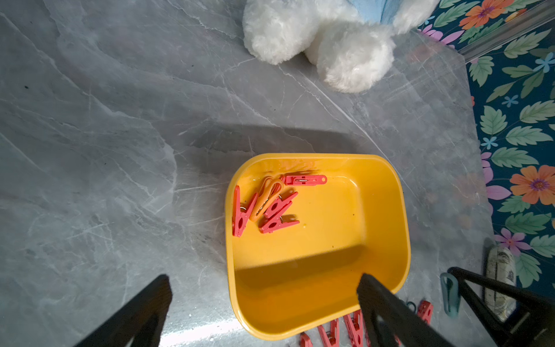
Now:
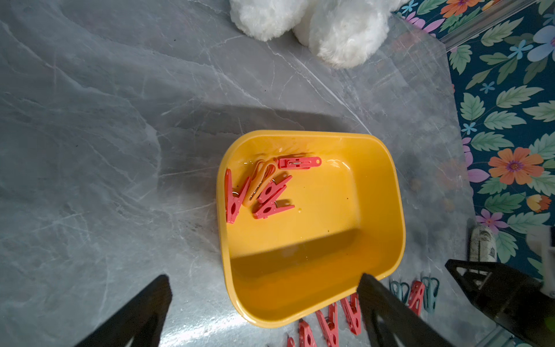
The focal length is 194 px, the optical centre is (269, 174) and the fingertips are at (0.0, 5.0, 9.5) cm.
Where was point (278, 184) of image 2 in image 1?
[284, 200]
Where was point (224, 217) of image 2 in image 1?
[231, 231]
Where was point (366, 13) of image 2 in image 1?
[370, 46]
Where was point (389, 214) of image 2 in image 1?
[394, 233]
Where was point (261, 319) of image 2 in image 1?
[262, 331]
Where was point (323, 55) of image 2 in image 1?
[330, 81]
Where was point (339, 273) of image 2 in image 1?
[343, 289]
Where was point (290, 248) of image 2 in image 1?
[294, 262]
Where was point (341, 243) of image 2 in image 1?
[345, 259]
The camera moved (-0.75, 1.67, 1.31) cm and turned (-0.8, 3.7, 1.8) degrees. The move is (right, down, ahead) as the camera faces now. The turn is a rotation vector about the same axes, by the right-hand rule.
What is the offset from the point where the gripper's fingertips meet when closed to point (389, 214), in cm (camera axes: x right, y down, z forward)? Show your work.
Match in image 1: (394, 233)
Lens distortion: small
With the camera's turn undone = (394, 233) rotated by (0.8, -3.7, -1.8) degrees = (378, 224)
Shift in x = 378 - 389 = -11 px
Pixels from centre = 378 - 269 = 109 px
Depth = (focal length * move right - pixels from centre * move ahead) / shift = (194 * (-0.75) - 109 * 1.31) / (-11) = (-145.5 - 142.79) / (-11) = -288.29 / (-11) = 26.2 cm
Right of the camera ≈ 16.3 cm
Down from the camera ≈ 5.2 cm
From the fingertips = (right, down, depth) - fingertips = (16.3, 5.2, 26.2) - (0.0, 5.0, 9.5) = (16.3, 0.2, 16.7) cm
Between the fingers? no
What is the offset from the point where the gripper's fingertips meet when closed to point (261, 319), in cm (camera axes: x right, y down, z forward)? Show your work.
Match in image 1: (262, 331)
Lens distortion: small, but non-square pixels can throw off triangulation
Depth ≈ 15.6 cm
Right of the camera ≈ -0.6 cm
Down from the camera ≈ 11.0 cm
From the fingertips = (right, down, depth) - fingertips = (-0.6, 11.0, 15.6) - (0.0, 5.0, 9.5) = (-0.6, 6.0, 6.1) cm
Between the fingers? no
